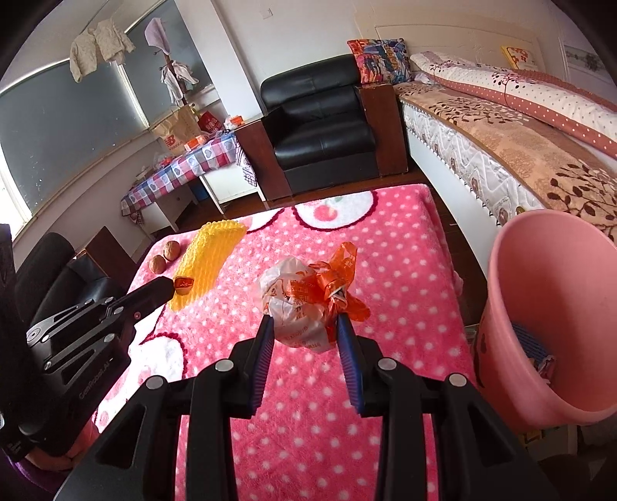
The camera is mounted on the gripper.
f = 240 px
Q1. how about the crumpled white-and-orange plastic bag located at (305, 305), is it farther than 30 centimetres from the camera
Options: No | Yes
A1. No

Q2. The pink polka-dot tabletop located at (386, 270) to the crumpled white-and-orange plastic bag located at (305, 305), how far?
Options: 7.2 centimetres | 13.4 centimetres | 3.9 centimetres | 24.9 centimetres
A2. 13.4 centimetres

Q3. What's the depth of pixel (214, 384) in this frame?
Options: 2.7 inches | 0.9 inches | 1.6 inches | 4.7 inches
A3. 2.7 inches

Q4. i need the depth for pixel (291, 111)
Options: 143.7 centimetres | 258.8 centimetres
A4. 143.7 centimetres

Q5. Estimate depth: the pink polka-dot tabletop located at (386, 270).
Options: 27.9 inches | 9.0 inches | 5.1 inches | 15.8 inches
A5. 9.0 inches

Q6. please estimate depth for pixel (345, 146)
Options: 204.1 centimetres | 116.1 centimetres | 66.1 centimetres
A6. 116.1 centimetres

